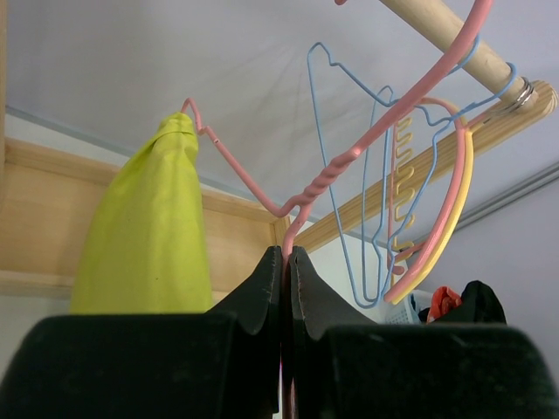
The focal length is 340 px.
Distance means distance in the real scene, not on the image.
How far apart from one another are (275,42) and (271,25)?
0.029 meters

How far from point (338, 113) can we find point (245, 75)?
20.2 centimetres

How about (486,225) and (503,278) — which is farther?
(486,225)

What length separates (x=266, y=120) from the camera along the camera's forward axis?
0.697 m

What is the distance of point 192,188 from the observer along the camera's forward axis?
0.291 meters

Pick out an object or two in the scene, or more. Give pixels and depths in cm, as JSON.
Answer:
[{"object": "trousers", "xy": [144, 227], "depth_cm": 26.8}]

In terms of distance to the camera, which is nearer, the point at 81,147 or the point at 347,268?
the point at 81,147

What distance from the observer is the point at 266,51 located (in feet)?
1.891

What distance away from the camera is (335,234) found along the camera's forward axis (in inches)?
25.55

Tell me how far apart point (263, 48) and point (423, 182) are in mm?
340

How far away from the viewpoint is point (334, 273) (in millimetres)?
897

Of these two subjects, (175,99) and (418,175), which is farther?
(175,99)

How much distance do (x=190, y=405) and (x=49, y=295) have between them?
59.0 cm

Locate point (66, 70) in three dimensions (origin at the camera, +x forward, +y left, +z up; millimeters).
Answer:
(580, 373, 240)

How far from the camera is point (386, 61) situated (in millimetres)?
601

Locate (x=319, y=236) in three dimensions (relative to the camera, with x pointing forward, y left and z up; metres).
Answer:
(0.677, -0.070, -0.052)

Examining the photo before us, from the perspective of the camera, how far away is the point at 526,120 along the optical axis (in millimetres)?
401

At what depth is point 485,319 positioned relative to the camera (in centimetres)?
73.7
